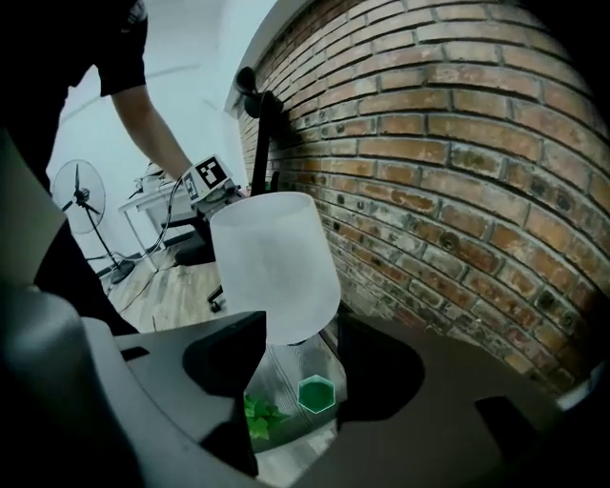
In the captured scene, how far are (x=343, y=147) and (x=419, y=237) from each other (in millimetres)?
354

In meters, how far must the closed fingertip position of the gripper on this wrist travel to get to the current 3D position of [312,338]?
0.331

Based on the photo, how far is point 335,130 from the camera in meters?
0.400

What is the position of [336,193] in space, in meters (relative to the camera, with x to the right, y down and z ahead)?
(0.127, -0.183, 0.514)

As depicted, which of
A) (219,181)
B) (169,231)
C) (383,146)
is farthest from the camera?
(169,231)

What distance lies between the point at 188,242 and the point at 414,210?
0.951m

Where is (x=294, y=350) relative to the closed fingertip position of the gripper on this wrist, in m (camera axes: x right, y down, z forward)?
(-0.014, 0.232, 0.226)

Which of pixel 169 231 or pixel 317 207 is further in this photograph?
pixel 169 231

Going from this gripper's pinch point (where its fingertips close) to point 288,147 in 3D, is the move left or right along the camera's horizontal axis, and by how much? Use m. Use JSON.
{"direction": "left", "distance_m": 0.067}

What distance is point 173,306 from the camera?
0.807 m

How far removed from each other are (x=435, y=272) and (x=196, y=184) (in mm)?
576

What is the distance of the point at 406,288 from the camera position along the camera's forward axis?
384mm

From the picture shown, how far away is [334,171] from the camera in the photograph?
482 mm

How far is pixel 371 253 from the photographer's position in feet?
1.544

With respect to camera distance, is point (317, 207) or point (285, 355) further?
point (317, 207)

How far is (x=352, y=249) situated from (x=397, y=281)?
0.205 metres

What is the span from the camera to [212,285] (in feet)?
3.283

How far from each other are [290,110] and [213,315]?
3.994ft

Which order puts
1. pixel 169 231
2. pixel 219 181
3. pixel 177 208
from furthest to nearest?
pixel 169 231, pixel 177 208, pixel 219 181

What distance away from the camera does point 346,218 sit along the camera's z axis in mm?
516

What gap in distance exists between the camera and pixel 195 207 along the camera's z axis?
26.2cm

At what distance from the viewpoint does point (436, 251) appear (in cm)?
28.1

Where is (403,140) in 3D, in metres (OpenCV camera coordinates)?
(0.237, -0.241, 0.256)

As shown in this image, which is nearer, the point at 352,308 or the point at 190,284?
the point at 352,308

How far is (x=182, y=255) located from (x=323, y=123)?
0.805m

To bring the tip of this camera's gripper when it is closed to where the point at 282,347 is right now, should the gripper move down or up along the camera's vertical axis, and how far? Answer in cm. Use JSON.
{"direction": "down", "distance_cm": 23.0}

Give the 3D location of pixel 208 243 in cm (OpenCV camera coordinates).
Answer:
(-38.1, 0.1, 52.3)
